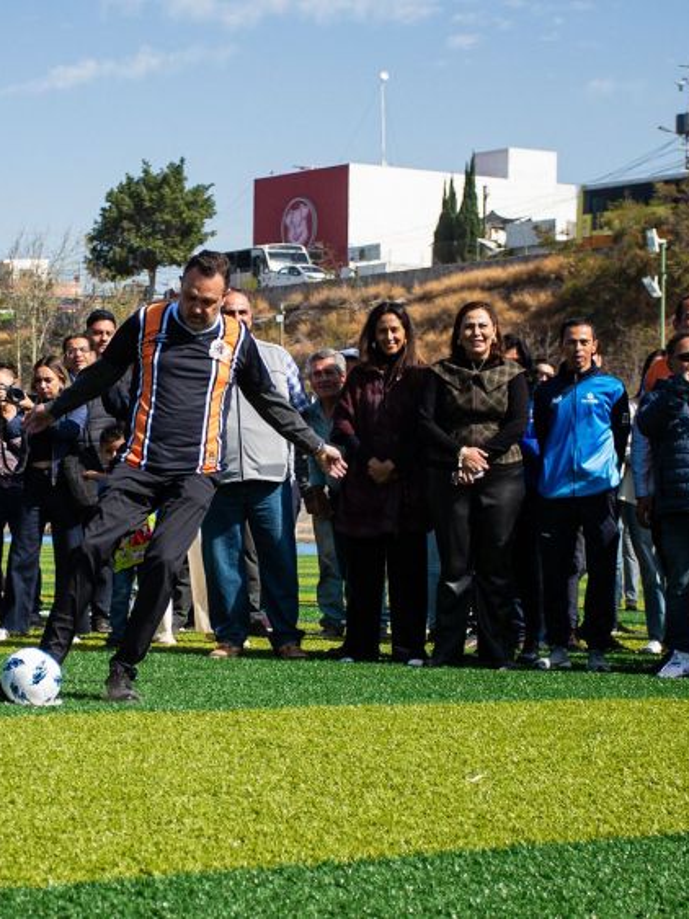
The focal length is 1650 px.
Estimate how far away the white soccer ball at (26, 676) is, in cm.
773.0
